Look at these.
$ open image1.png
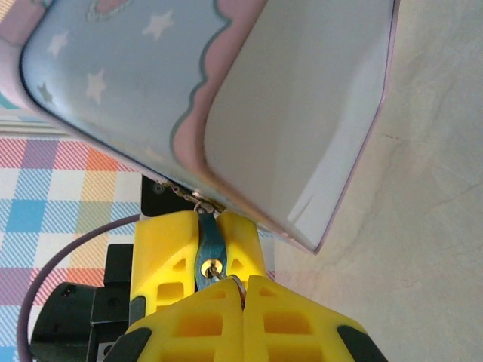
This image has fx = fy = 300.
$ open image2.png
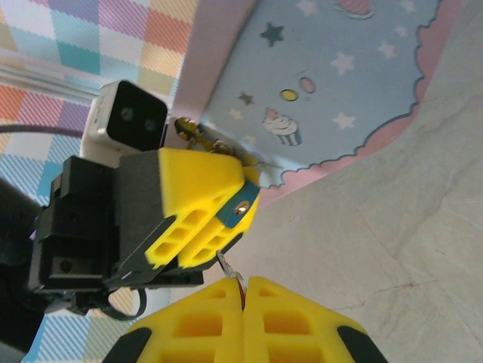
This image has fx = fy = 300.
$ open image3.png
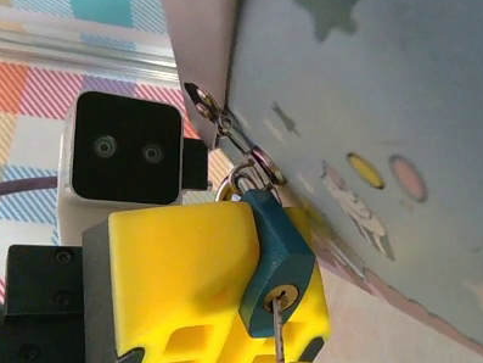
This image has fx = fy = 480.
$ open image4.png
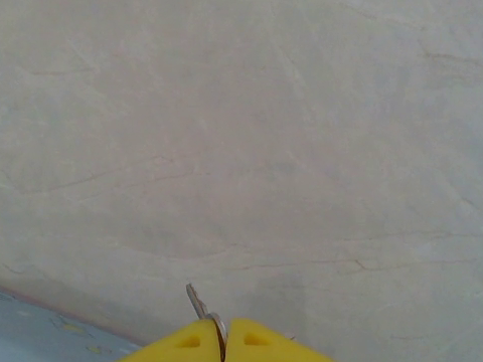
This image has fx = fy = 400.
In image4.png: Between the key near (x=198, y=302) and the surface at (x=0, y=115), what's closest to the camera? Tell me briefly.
It looks like the key near (x=198, y=302) is nearer.
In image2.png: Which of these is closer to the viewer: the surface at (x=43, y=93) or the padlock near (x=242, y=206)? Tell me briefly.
Pretty sure it's the padlock near (x=242, y=206).
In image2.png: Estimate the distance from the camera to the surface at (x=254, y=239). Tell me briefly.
It's 33.5 centimetres away.
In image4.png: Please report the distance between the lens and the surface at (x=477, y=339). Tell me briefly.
Roughly 16.1 centimetres from the viewpoint.
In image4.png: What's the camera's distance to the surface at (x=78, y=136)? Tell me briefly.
Looks like 20.0 centimetres.
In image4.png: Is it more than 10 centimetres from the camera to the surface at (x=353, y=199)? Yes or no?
Yes
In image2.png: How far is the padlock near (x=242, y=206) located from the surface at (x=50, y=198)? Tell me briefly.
My estimate is 10.1 centimetres.
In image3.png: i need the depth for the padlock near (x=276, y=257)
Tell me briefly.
9.8 centimetres or so.
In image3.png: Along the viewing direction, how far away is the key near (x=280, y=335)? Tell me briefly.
About 10.1 centimetres from the camera.
